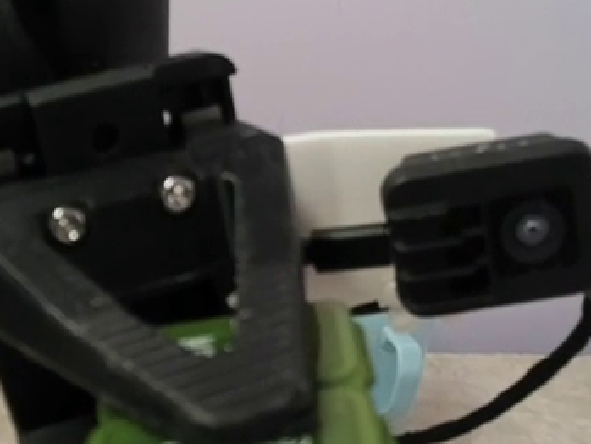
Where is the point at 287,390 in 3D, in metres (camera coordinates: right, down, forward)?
(-0.001, 0.021, 0.108)

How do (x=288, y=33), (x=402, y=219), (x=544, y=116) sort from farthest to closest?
(x=544, y=116) → (x=288, y=33) → (x=402, y=219)

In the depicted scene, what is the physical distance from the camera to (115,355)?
0.118 metres

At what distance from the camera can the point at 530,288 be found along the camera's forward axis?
0.639ft

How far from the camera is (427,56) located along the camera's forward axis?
2.347ft

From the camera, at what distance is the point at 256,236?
14.2cm

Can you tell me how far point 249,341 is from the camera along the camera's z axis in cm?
11.8

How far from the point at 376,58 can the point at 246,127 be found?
0.547 m

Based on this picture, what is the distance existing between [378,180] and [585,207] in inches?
1.94

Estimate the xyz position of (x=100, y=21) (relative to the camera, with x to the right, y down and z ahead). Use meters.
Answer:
(-0.053, -0.055, 0.229)

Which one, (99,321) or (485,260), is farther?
(485,260)

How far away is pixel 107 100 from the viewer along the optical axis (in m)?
0.166

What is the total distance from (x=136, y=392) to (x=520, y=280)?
10.9 cm

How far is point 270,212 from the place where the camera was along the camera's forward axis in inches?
5.82

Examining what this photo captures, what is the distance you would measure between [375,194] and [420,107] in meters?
0.534

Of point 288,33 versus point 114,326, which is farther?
point 288,33

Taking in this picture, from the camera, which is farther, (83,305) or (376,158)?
(376,158)

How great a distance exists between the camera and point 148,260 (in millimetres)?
155

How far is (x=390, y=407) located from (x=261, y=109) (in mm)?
286

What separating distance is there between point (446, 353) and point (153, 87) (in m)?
0.676

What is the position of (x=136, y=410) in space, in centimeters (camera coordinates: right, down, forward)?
(-2.1, 2.6, 11.4)

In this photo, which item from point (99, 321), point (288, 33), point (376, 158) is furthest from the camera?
point (288, 33)

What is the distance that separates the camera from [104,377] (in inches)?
4.70
